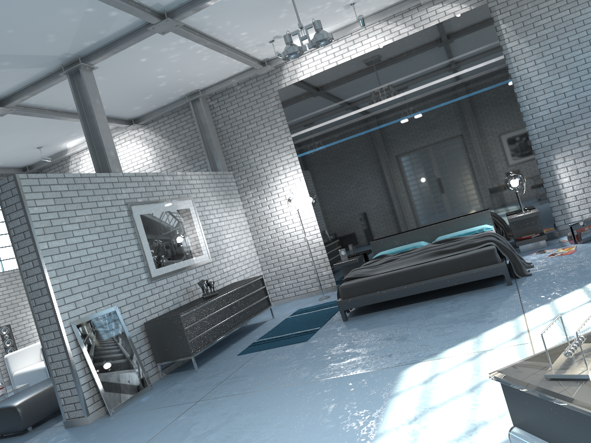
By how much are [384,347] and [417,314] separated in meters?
0.99

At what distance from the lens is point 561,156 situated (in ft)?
23.9

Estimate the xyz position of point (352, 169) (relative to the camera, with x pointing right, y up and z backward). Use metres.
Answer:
(0.92, 0.83, -8.19)

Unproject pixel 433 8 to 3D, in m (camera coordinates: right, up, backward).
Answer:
(2.07, 3.19, -7.68)

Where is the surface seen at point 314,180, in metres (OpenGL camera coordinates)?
(0.31, 0.68, -8.44)

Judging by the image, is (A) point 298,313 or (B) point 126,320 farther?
(A) point 298,313

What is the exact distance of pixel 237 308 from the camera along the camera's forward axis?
6.89 metres

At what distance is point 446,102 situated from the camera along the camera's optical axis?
7.60m

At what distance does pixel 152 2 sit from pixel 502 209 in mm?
5429

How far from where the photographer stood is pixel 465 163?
759 cm

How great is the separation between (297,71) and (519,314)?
18.6ft

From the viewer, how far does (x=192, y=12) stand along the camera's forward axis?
577 cm

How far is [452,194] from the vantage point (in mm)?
7697

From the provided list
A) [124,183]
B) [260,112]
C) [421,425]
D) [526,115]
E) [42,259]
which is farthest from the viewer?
[260,112]

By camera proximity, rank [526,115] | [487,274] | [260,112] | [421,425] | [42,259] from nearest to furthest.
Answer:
1. [421,425]
2. [42,259]
3. [487,274]
4. [526,115]
5. [260,112]

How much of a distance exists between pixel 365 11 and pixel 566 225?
4276 millimetres

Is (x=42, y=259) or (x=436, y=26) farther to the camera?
(x=436, y=26)

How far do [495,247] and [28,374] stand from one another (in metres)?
6.57

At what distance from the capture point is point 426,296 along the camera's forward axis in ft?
19.9

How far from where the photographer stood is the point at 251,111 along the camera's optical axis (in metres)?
8.87

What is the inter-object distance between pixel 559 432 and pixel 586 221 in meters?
6.18

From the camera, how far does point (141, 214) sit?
6.44m
